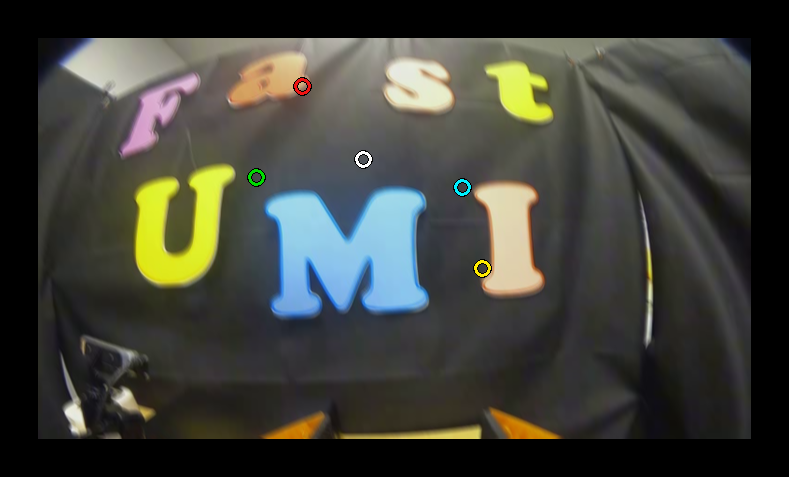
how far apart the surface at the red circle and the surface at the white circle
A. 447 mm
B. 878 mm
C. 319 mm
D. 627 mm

C.

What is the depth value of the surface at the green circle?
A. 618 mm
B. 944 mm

A.

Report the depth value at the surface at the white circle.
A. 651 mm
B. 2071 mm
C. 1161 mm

A.

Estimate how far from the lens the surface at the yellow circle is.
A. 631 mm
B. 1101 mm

A.

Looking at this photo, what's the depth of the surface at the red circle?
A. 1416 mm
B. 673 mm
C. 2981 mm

B.

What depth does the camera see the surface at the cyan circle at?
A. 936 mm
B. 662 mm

B.

